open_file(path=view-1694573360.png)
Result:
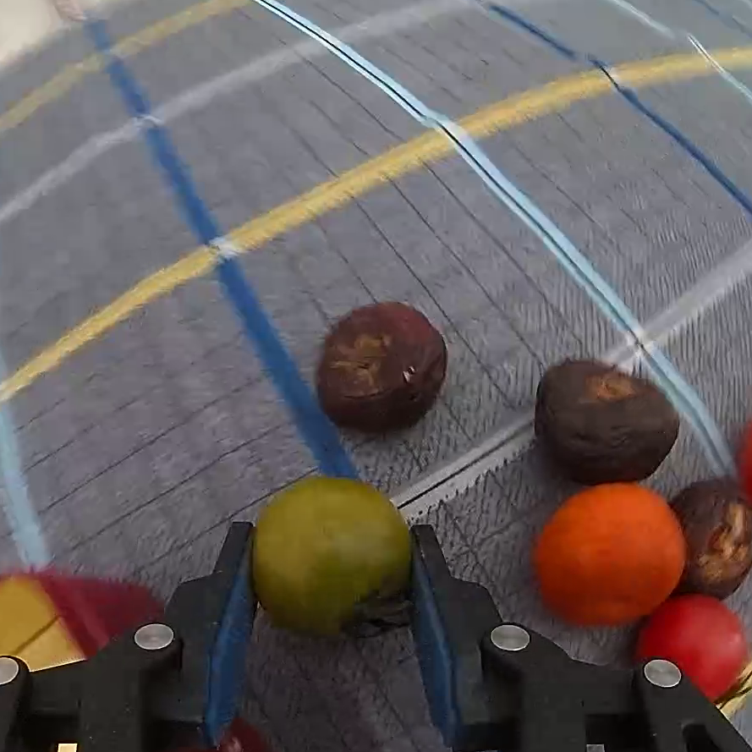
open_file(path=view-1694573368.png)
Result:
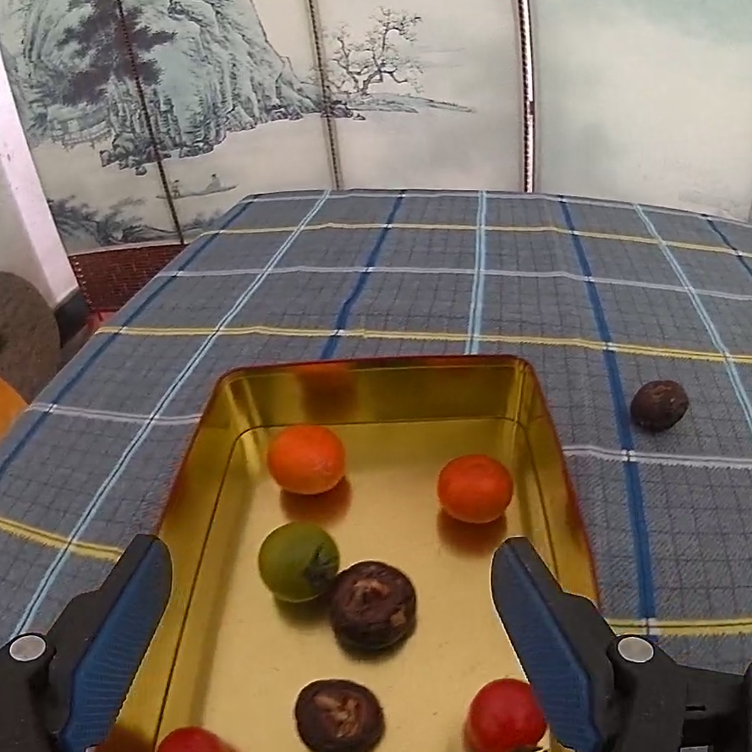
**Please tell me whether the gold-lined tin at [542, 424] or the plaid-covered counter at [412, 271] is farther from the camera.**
The more distant is the plaid-covered counter.

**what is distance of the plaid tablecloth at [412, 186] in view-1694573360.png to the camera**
18.0 centimetres from the camera.

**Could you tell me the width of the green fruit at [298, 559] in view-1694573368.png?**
roughly 3.6 centimetres

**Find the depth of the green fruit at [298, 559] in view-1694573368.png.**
Its depth is about 21.6 centimetres.

